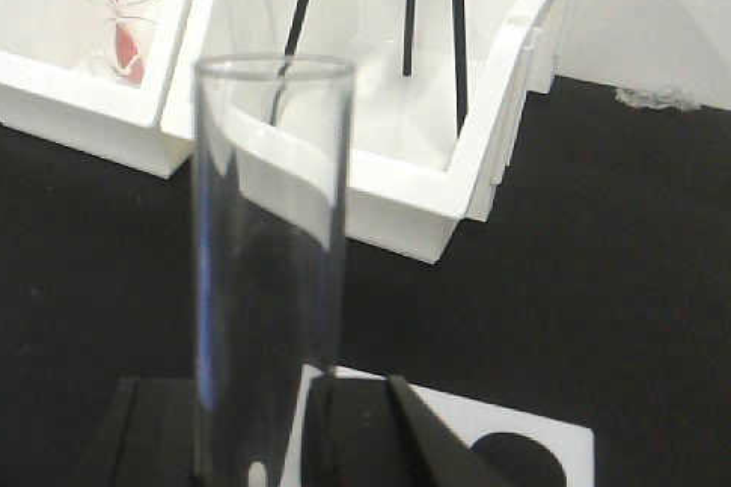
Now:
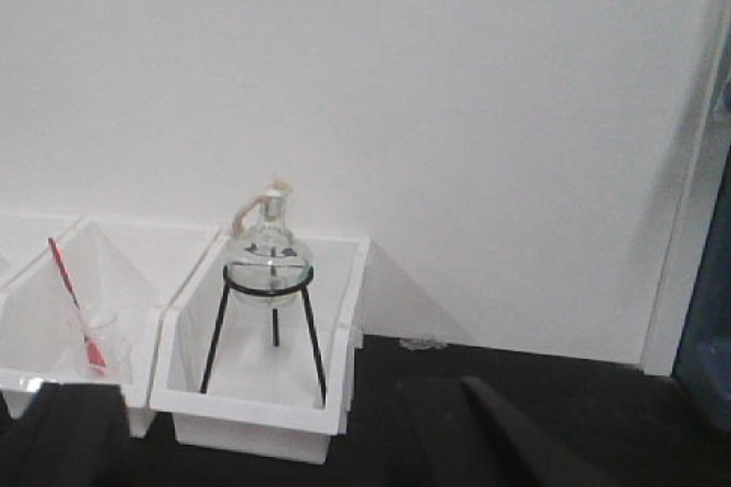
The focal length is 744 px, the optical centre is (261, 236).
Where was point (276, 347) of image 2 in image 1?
[406, 77]
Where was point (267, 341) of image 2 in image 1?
[393, 64]
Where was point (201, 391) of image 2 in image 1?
[266, 121]
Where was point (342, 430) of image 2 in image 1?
[478, 213]
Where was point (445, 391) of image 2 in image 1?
on the gripper
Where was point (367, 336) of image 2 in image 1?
[559, 78]
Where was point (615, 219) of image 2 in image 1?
out of view
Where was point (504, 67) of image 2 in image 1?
out of view
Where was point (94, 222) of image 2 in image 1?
out of view
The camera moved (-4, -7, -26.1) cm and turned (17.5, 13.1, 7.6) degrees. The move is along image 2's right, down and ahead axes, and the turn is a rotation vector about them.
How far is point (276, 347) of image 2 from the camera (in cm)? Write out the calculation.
Match in image 1: (406, 77)
Lens distortion: small
Without the rotation = (406, 77) rotated by (-17.5, -13.1, -7.6) degrees = (226, 302)
Shift in x = 226 - 276 = -50 px
Pixels from centre = 226 - 261 = -35 px
Depth = (focal length * move right - pixels from centre * move ahead) / shift = (744 * (-4) - (-35) * (-26.1)) / (-50) = (-2976 - 913.5) / (-50) = -3889.5 / (-50) = 77.8 cm
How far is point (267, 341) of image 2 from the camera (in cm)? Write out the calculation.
Match in image 1: (393, 64)
Lens distortion: small
Without the rotation = (393, 64) rotated by (-17.5, -13.1, -7.6) degrees = (211, 291)
Shift in x = 211 - 267 = -56 px
Pixels from centre = 211 - 261 = -50 px
Depth = (focal length * move right - pixels from centre * move ahead) / shift = (744 * (-4) - (-50) * (-26.1)) / (-56) = (-2976 - 1305) / (-56) = -4281 / (-56) = 76.4 cm
